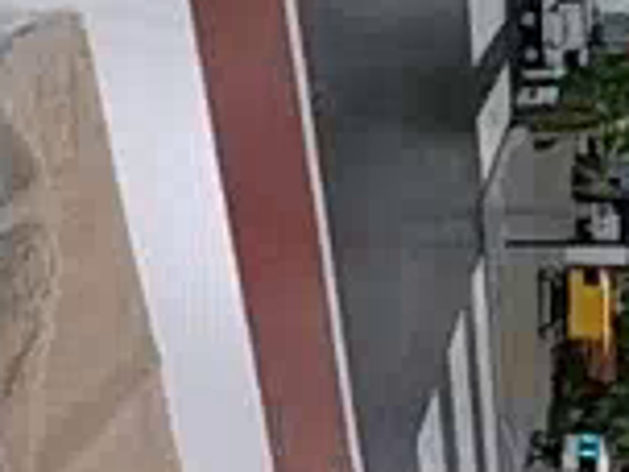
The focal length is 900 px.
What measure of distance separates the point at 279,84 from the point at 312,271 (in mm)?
727

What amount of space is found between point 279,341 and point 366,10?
1.73 m

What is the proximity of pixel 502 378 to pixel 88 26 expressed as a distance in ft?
24.39

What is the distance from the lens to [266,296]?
2986mm

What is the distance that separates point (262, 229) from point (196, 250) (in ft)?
7.67

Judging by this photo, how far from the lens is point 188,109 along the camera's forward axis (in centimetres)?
61.5

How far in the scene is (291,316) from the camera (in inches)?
126.18

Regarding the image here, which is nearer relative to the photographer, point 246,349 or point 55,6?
point 55,6

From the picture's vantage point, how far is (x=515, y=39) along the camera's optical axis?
30.055 feet

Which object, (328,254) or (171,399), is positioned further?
(328,254)

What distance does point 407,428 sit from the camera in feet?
15.29

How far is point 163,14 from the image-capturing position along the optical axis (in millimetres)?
584

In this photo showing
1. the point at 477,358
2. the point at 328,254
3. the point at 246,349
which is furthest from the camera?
the point at 477,358

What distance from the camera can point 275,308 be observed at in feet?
9.97

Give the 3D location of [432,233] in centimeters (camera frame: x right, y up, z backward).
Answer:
(68.6, 1.3, -528.2)

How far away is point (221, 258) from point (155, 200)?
9.8cm

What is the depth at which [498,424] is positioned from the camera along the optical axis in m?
7.33

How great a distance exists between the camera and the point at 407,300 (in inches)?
185.22

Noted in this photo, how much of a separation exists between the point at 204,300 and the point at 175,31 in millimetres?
188

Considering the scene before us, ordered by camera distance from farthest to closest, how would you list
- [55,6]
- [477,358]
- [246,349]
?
[477,358]
[246,349]
[55,6]

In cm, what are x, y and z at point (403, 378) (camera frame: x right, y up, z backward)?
(45.1, -73.0, -461.7)

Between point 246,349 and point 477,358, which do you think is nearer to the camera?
point 246,349

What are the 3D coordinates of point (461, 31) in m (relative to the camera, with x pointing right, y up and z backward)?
(1.012, 1.421, -6.212)
